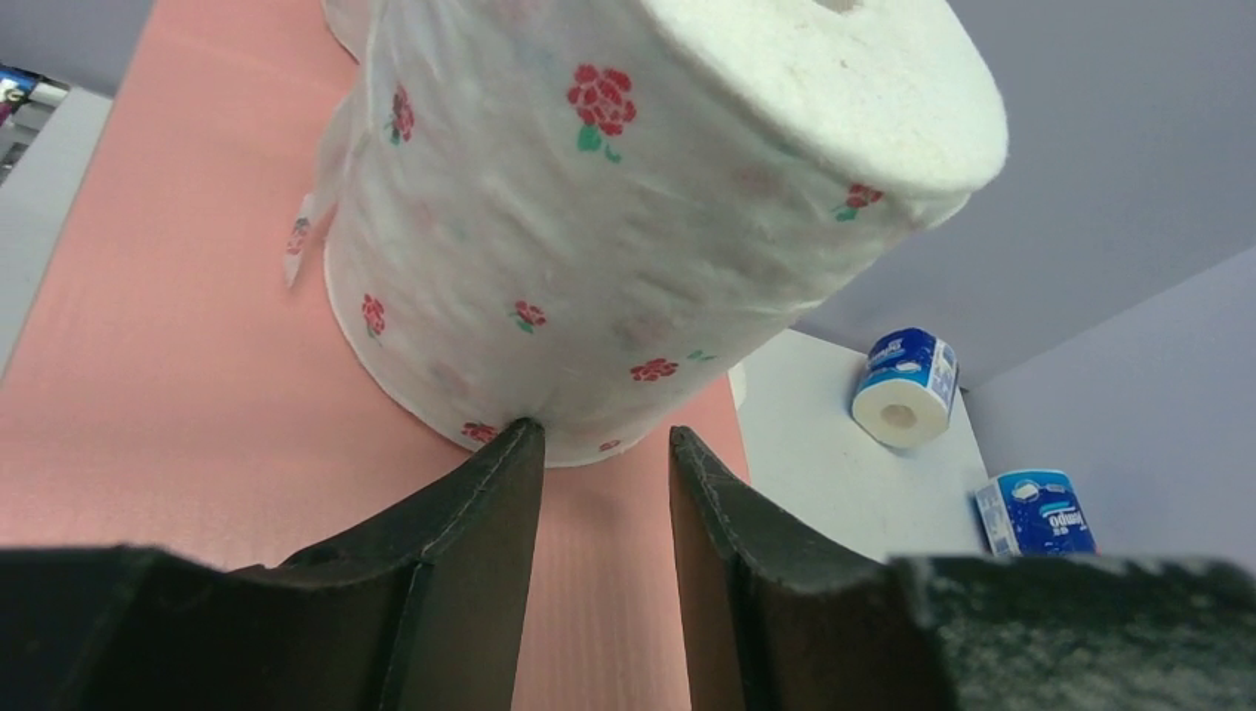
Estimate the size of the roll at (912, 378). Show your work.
Physical size: about 14.6 cm
Edge pixels: (889, 444), (929, 334)
Size in the image = sqrt((929 - 889)^2 + (444 - 334)^2) = 117 px
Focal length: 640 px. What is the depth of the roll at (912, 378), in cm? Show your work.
Depth = focal length * physical size / size in the image = 640 * 14.6 / 117 = 79.9 cm
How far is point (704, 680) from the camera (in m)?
0.085
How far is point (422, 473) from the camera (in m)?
0.147
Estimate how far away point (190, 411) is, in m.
0.131
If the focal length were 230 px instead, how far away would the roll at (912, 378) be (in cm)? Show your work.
Depth = focal length * physical size / size in the image = 230 * 14.6 / 117 = 28.7 cm
